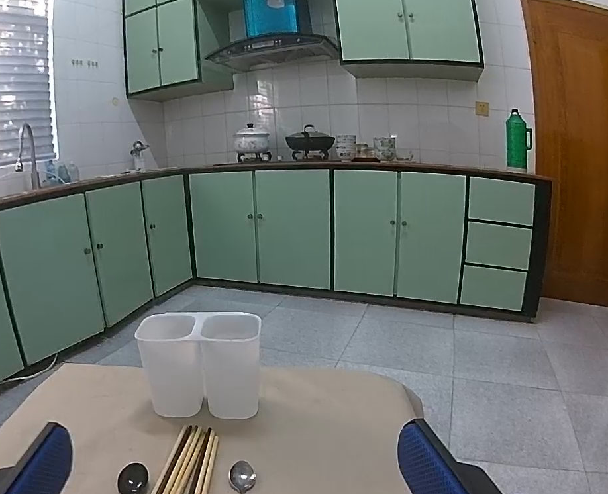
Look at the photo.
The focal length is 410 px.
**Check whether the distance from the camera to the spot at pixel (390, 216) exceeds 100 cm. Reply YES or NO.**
YES

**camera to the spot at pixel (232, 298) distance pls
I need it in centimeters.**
239.6 cm or so.

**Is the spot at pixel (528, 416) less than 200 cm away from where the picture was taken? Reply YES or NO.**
YES

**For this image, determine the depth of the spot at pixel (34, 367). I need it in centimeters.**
That's 142.5 cm.

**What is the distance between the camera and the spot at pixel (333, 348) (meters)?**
1.755 m or so.

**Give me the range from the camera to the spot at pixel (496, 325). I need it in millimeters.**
Maybe 1978 mm.

